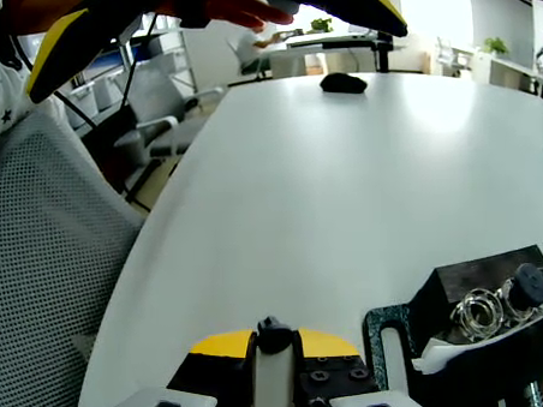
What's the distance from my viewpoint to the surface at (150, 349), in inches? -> It's roughly 4.8 in from the lens.
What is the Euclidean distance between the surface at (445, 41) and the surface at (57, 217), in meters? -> 4.769 m or so.
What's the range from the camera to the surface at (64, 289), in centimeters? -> 14.3 cm.
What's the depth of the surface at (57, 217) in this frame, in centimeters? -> It's roughly 15.7 cm from the lens.
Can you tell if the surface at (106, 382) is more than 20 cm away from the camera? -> No.
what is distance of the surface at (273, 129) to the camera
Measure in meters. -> About 0.345 m from the camera.
